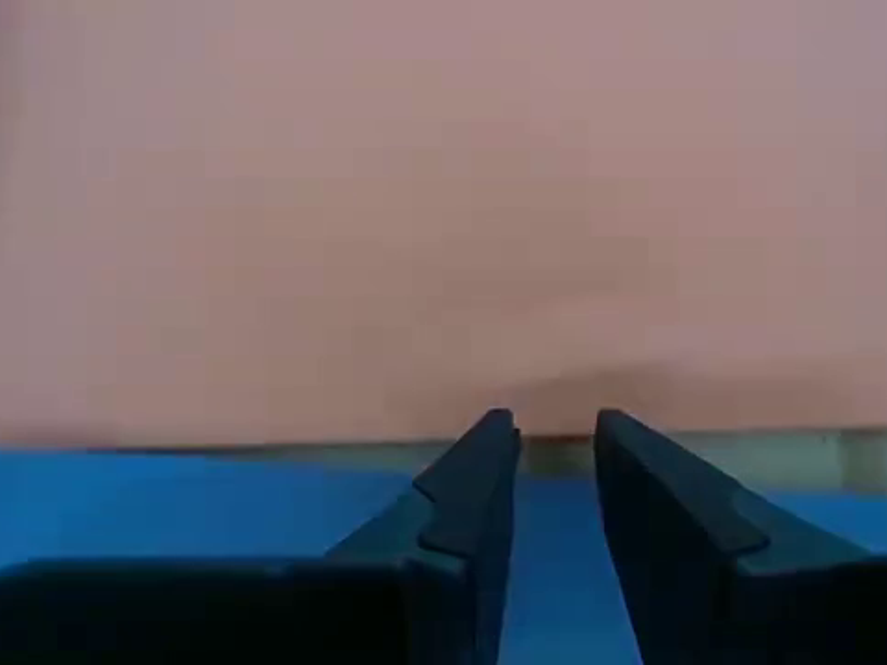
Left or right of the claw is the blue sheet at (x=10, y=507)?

Left.

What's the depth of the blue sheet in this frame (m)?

0.12 metres.

